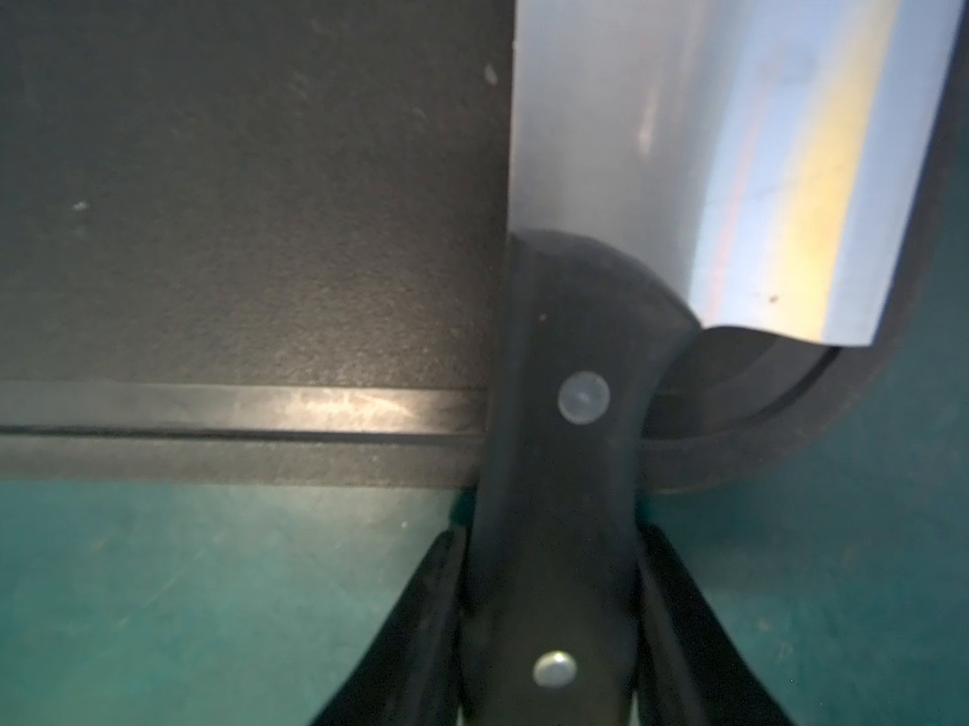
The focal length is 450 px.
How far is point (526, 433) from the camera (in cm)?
7.0
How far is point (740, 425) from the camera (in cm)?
8.8
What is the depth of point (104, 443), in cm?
8.9
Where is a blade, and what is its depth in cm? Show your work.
Pixel: (734, 65)
Opposite edges: (513, 121), (928, 139)
Span in the image = sqrt((928 - 513)^2 + (139 - 121)^2) = 415 px
True span: about 7.0 cm
Depth = focal length * true span / span in the image = 450 * 7.0 / 415 = 7.6 cm
